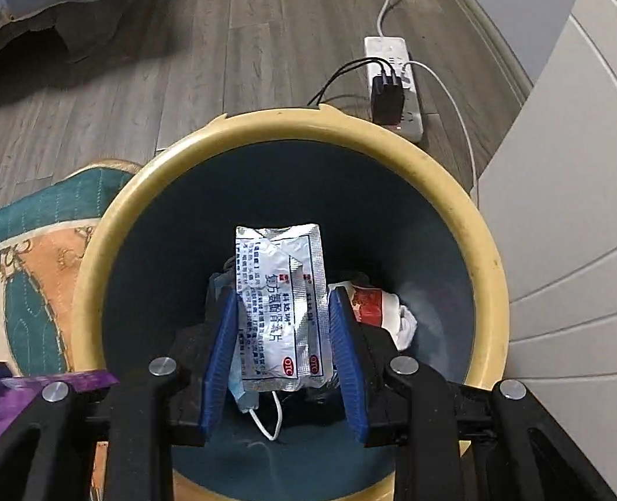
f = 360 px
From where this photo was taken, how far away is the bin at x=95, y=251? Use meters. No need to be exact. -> It's about 0.20 meters away.
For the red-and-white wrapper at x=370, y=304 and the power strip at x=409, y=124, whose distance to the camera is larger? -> Farther: the power strip
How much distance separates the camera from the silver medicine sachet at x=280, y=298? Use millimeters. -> Around 119 millimeters.
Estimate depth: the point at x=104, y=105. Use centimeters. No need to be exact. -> About 60 centimeters from the camera.
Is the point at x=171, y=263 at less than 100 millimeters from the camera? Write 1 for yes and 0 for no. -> 0
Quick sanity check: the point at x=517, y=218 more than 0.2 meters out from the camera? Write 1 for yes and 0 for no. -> 1
